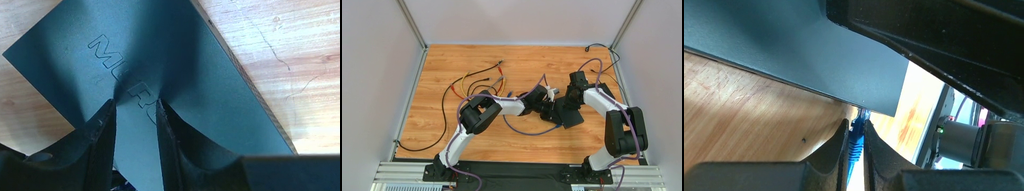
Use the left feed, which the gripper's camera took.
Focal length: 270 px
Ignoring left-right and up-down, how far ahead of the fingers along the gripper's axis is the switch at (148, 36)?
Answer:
17 millimetres.
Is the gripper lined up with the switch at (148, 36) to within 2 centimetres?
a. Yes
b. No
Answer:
b.
